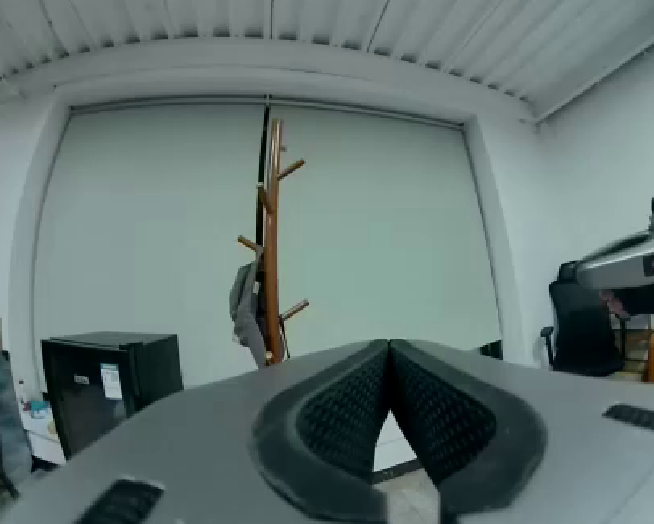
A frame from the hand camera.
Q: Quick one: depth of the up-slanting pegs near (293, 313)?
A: Approx. 2.1 ft.
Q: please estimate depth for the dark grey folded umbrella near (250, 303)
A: Approx. 1.9 ft.
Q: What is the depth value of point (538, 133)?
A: Approx. 5.5 ft.
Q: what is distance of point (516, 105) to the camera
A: Approx. 5.2 ft.
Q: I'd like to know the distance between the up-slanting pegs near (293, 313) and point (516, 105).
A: Approx. 8.8 ft.
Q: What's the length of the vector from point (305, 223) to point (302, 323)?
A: Approx. 2.0 ft.
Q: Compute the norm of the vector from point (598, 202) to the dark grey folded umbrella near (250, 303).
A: Approx. 8.6 ft.
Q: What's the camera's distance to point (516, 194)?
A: Approx. 4.9 ft.
